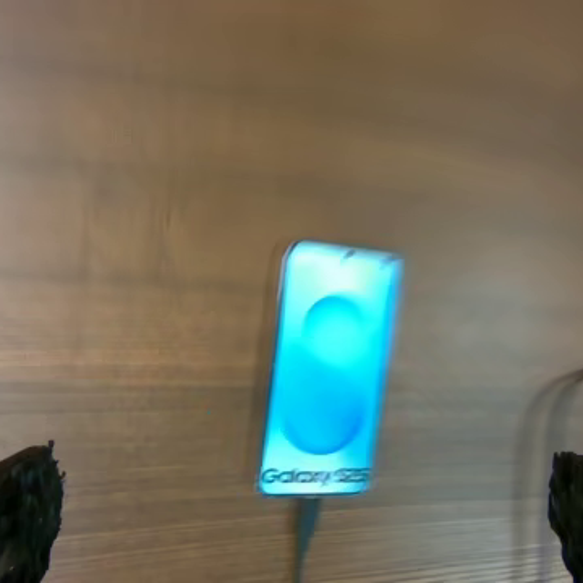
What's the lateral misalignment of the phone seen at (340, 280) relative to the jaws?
right: 0.015 m
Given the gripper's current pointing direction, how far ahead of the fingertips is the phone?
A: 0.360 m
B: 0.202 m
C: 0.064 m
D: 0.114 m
B: 0.202 m
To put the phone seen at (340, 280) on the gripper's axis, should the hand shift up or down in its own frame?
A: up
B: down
B: down
